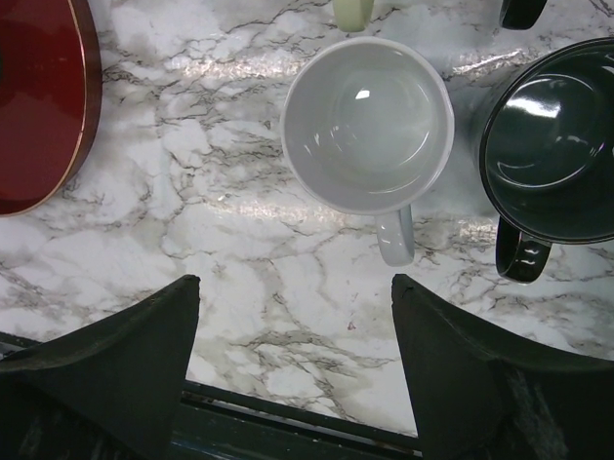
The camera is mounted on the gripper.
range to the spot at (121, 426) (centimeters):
8.7
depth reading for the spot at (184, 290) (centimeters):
13.0
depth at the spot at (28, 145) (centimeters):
36.3
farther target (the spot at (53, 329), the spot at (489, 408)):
spot at (53, 329)
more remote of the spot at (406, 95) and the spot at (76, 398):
spot at (406, 95)
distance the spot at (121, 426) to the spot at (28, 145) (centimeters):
37.6
